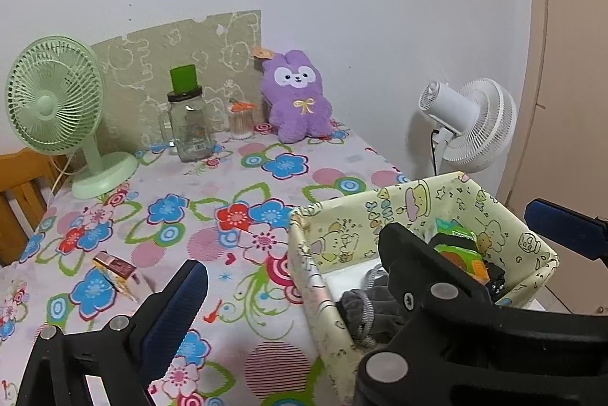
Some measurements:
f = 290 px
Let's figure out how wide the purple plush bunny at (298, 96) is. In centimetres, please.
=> 12.1 centimetres
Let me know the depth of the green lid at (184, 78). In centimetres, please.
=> 46.7 centimetres
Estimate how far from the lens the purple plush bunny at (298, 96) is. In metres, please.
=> 0.573 metres
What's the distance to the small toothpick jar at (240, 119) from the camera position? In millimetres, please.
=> 594 millimetres
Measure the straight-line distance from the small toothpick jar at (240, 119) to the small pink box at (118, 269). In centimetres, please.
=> 42.5 centimetres
